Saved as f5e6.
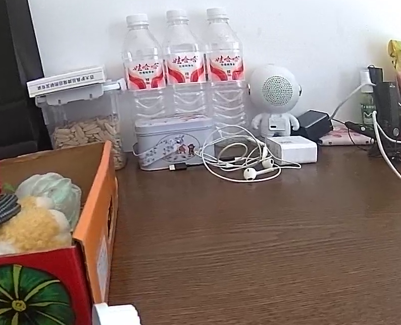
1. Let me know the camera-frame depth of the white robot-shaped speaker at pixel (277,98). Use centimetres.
58.2 cm
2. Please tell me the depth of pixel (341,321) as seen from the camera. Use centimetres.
20.4 cm
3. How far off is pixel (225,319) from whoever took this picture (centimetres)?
21.1 cm
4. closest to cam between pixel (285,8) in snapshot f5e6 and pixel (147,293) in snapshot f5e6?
Pixel (147,293) in snapshot f5e6
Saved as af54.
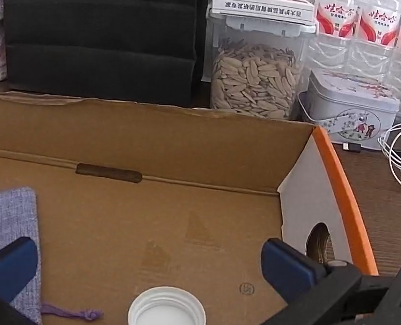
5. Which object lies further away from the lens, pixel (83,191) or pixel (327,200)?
Pixel (83,191)
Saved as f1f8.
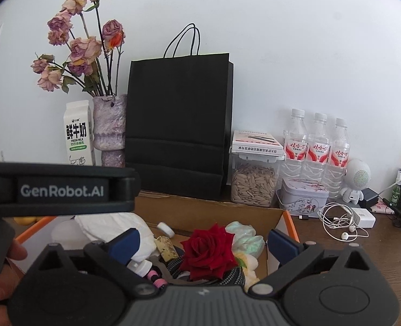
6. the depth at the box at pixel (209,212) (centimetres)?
30.5 cm
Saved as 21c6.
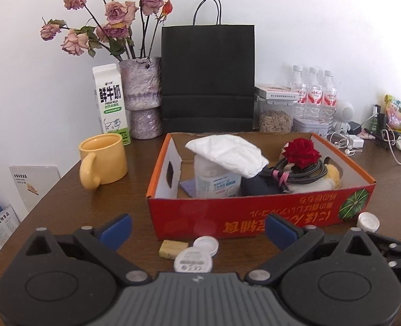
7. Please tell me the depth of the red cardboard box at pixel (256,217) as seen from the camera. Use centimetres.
24.4 cm
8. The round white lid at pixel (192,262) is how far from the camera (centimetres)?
20.7 cm
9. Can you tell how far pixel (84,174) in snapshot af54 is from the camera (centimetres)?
29.8 cm
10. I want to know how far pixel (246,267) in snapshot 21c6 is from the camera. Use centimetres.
22.0 cm
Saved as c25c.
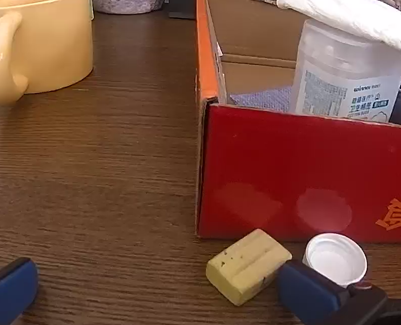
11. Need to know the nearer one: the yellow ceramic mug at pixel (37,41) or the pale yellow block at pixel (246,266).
The pale yellow block
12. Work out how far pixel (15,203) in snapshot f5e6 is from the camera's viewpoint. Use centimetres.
24.4 cm
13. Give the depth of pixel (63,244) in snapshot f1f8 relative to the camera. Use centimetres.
16.5 cm
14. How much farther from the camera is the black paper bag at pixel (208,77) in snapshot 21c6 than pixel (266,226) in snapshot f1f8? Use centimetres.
24.1 cm
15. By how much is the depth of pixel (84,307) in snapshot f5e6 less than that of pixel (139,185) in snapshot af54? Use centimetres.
12.4 cm
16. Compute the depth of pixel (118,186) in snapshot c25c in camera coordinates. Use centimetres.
20.4 cm
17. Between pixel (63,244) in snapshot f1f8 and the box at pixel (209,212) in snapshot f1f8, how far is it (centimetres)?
21.5 cm
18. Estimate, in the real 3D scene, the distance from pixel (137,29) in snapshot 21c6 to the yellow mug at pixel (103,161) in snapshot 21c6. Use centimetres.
46.7 cm
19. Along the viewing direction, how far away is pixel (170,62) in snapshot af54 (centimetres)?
39.8 cm
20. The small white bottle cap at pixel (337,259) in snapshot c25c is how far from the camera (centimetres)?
15.9 cm
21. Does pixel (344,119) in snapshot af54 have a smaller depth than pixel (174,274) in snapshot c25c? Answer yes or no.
No
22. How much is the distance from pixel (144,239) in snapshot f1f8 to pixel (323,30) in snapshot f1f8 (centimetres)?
63.4 cm
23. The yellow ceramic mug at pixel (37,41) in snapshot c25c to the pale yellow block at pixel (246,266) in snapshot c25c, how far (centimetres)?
22.4 cm
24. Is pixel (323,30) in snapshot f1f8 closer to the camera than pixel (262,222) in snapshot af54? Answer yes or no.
No
